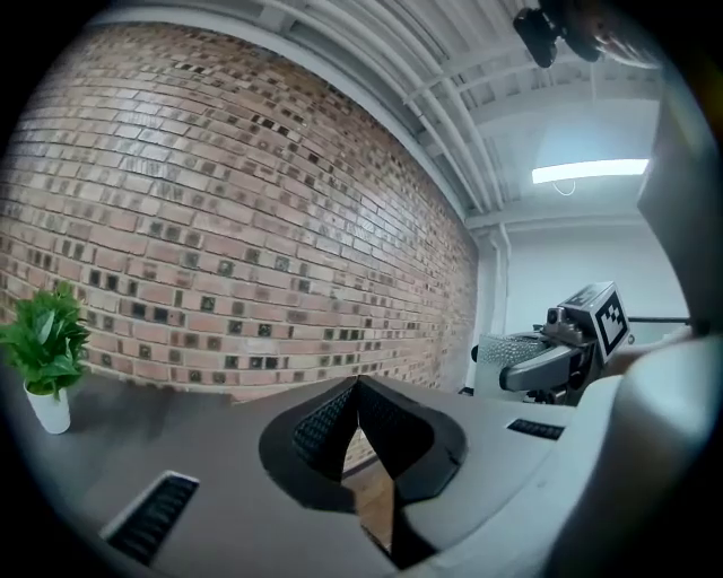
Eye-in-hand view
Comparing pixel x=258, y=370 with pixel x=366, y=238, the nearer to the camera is pixel x=258, y=370.
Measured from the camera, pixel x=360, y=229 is 81cm away.
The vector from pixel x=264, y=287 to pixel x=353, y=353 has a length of 50cm.
